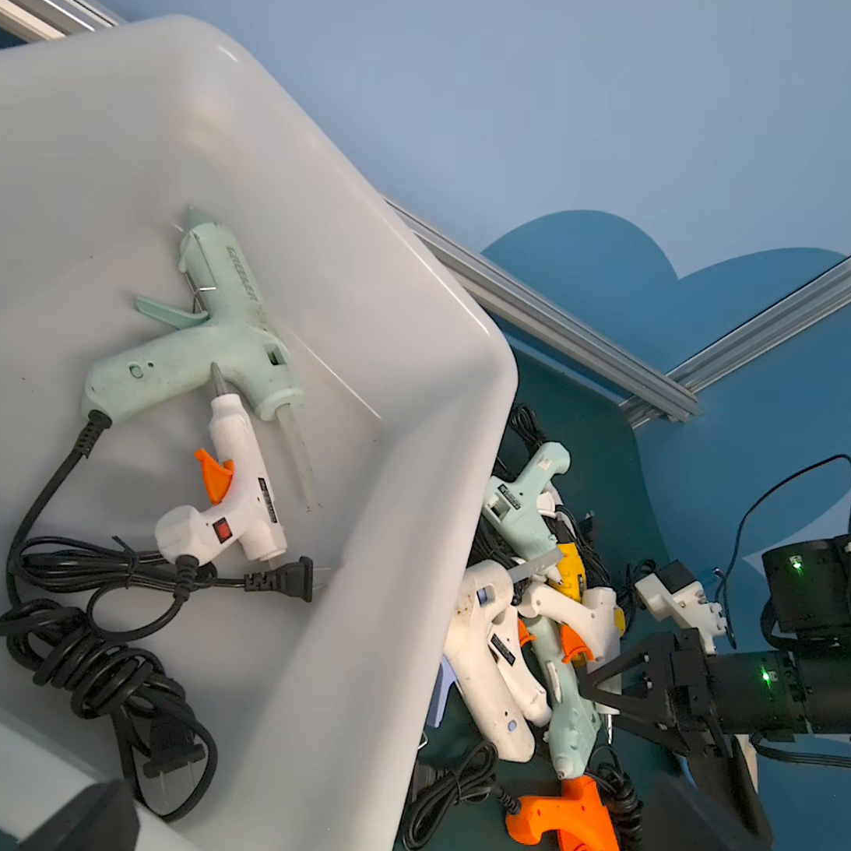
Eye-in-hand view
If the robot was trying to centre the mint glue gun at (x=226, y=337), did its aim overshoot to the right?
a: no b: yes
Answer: b
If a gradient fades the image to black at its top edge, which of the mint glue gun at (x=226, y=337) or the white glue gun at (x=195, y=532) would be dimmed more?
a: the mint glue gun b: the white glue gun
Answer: a
